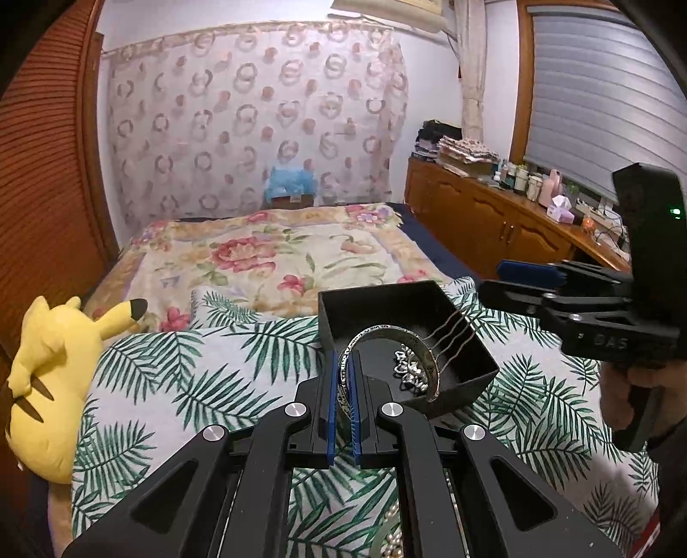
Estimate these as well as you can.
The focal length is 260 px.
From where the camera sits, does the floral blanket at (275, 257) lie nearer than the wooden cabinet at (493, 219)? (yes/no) Yes.
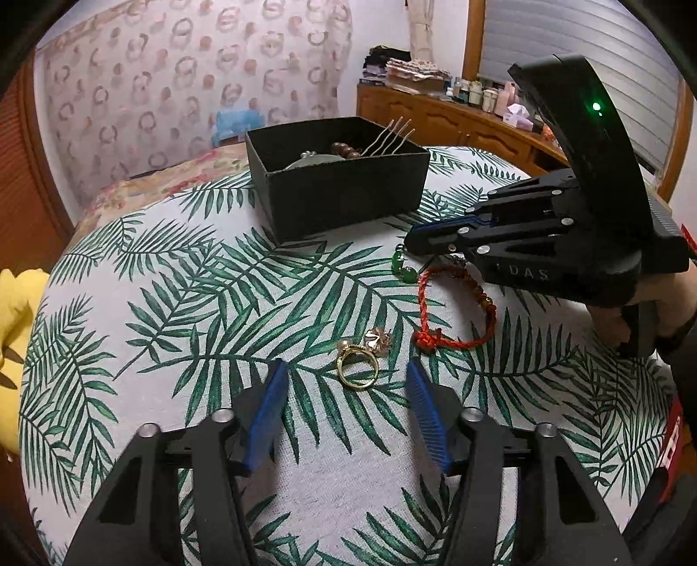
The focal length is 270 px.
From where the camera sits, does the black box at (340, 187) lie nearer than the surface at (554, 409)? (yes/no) No.
